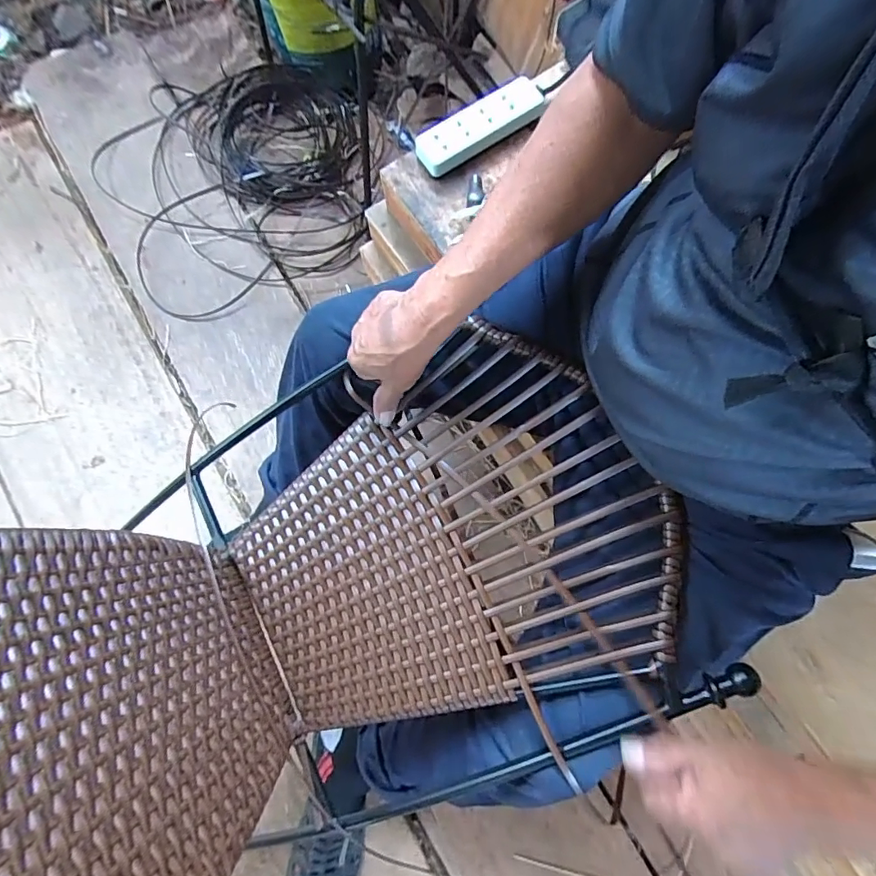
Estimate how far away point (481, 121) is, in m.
0.578
